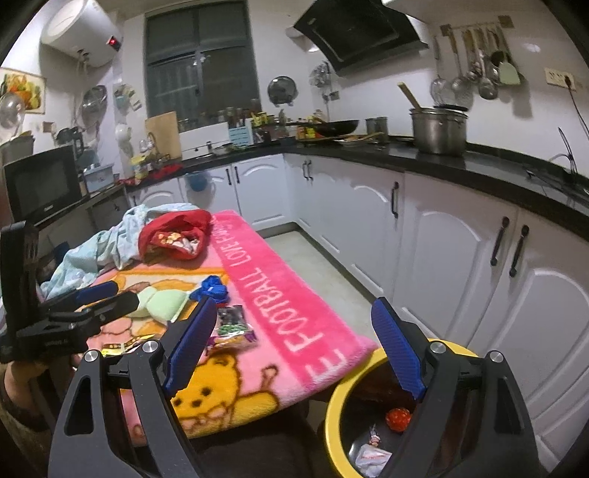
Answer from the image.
Which is closest to the camera between the surface at x=333, y=187 and the surface at x=213, y=290? Format: JSON

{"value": "surface at x=213, y=290"}

Say the depth of the surface at x=304, y=180. (Unit: cm) No need to be exact. Format: JSON

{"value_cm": 147}

What's the distance to the surface at x=339, y=194 from the camera position (cm)? No need to be exact. Format: JSON

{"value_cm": 111}

what is distance of the surface at x=291, y=219 to the camera
(Unit: cm) No need to be exact. Format: JSON

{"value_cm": 194}

Checking: how far is the surface at x=274, y=245 from my camera right now (cm)? No need to be exact. Format: JSON

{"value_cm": 182}

Tell me the distance from the viewpoint to the surface at x=298, y=364. (Unit: cm) No need to be exact. Format: JSON

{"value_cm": 28}

Work out how far the surface at x=304, y=180 is from the surface at x=274, y=245. (Unit: cm) No need to be exact. Format: JSON

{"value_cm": 60}

